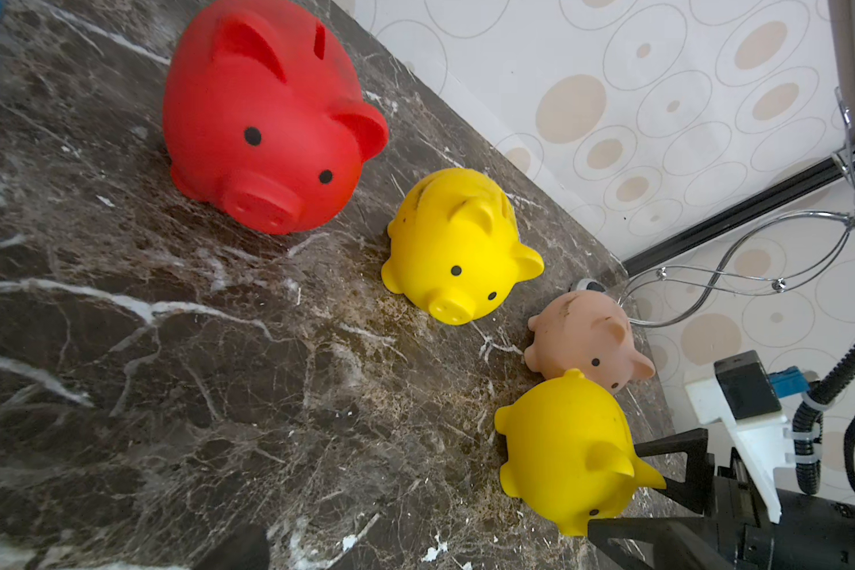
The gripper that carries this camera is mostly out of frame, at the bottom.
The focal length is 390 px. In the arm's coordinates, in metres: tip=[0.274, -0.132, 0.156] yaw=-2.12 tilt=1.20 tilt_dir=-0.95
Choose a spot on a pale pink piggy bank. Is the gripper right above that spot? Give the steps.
Pale pink piggy bank: pixel (583, 326)
Where the gripper would land: (238, 567)
Gap right in the image ≈ 0.240 m
Gap up in the image ≈ 0.195 m
Image right, in the arm's axes = (cos(yaw), sin(yaw)) = (cos(-2.12), sin(-2.12)) = (-0.522, -0.853)
Image up, in the arm's axes = (-sin(yaw), cos(yaw)) = (0.853, -0.522)
Move = gap right · image right + gap up · image up = 0.240 · (-0.522, -0.853) + 0.195 · (0.853, -0.522) = (0.041, -0.307) m
New position = tip + move = (0.274, -0.132) + (0.041, -0.307) = (0.315, -0.439) m
Length of the move = √(0.041² + (-0.307)²) = 0.310 m
Lined up (within 0.02 m)? 0.310 ≥ 0.02, so no
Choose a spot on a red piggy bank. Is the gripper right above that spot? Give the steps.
Red piggy bank: pixel (272, 130)
Where the gripper would land: (238, 567)
Gap right in the image ≈ -0.062 m (as if seen from straight overhead; perspective puts the point's pixel right of the landing spot)
Gap up in the image ≈ 0.160 m
Image right, in the arm's axes = (cos(yaw), sin(yaw)) = (cos(-2.12), sin(-2.12)) = (-0.522, -0.853)
Image up, in the arm's axes = (-sin(yaw), cos(yaw)) = (0.853, -0.522)
Move = gap right · image right + gap up · image up = -0.062 · (-0.522, -0.853) + 0.160 · (0.853, -0.522) = (0.169, -0.031) m
New position = tip + move = (0.274, -0.132) + (0.169, -0.031) = (0.443, -0.163) m
Length of the move = √(0.169² + (-0.031)²) = 0.172 m
Lined up (within 0.02 m)? 0.172 ≥ 0.02, so no
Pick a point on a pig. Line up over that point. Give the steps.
Pig: pixel (460, 259)
Where the gripper would land: (238, 567)
Gap right in the image ≈ 0.068 m
Gap up in the image ≈ 0.170 m
Image right, in the arm's axes = (cos(yaw), sin(yaw)) = (cos(-2.12), sin(-2.12)) = (-0.522, -0.853)
Image up, in the arm's axes = (-sin(yaw), cos(yaw)) = (0.853, -0.522)
Move = gap right · image right + gap up · image up = 0.068 · (-0.522, -0.853) + 0.170 · (0.853, -0.522) = (0.110, -0.147) m
New position = tip + move = (0.274, -0.132) + (0.110, -0.147) = (0.384, -0.279) m
Length of the move = √(0.110² + (-0.147)²) = 0.184 m
Lined up before the move (within 0.02 m)? 0.184 ≥ 0.02, so no
